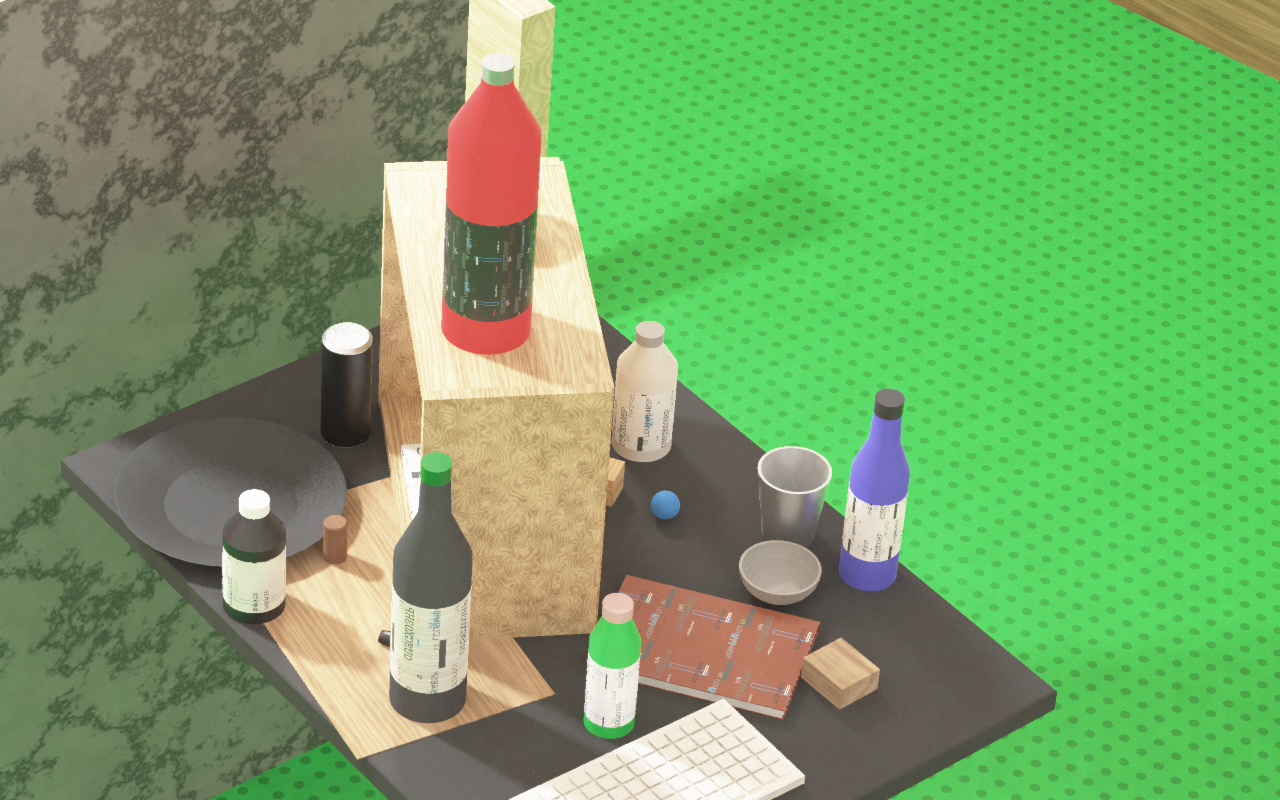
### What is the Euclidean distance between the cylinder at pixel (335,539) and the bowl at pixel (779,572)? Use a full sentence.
The cylinder at pixel (335,539) and the bowl at pixel (779,572) sit about 1.5 feet from each other.

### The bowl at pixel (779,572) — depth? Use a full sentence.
The bowl at pixel (779,572) is at a depth of 13.6 feet.

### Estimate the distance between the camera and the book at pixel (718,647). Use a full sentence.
Judging by eye, the book at pixel (718,647) is 13.2 feet from the camera.

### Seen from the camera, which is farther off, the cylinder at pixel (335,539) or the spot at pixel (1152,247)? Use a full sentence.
Of the pair the cylinder at pixel (335,539) and the spot at pixel (1152,247), the one farther out is the spot at pixel (1152,247).

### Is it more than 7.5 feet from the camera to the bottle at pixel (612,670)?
yes

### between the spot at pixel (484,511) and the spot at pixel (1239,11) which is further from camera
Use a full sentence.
For the spot at pixel (484,511) versus the spot at pixel (1239,11), the deeper object is the spot at pixel (1239,11).

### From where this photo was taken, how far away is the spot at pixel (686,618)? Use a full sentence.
The spot at pixel (686,618) is at a depth of 13.3 feet.

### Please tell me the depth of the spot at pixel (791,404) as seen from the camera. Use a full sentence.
From the lens, the spot at pixel (791,404) is about 18.4 feet away.

